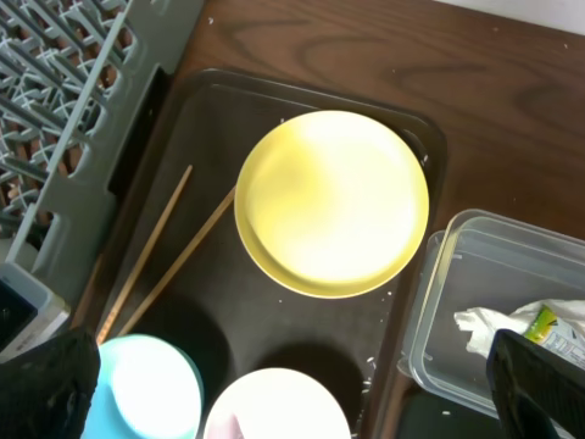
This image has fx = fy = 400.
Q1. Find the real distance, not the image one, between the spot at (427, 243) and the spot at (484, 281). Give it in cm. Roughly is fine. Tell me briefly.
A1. Close to 6 cm.

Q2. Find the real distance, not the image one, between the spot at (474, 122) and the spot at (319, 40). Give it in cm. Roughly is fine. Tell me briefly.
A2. Close to 19 cm.

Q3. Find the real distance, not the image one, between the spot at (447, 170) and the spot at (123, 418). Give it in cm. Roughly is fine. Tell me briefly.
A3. Close to 40 cm.

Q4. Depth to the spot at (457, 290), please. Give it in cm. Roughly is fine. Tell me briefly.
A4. Maybe 37 cm.

